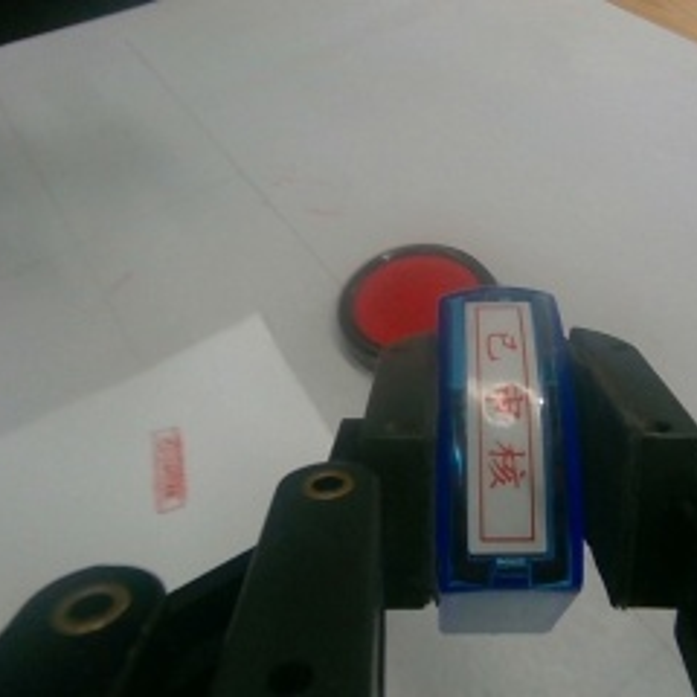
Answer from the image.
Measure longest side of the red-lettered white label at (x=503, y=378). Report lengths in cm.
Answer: approx. 3.7 cm
